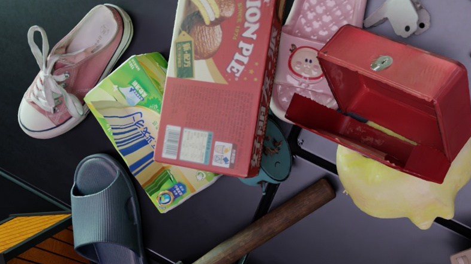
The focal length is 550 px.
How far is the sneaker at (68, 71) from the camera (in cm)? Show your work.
Opposite edges: (110, 4), (30, 137)
Physical span parallel to the image plane ≈ 21.5 cm
Span in pixels = sqrt((110 - 30)^2 + (137 - 4)^2) = 155 px
Distance from the camera = focal length * physical span / span in pixels = 550 * 21.5 / 155 = 76.3 cm
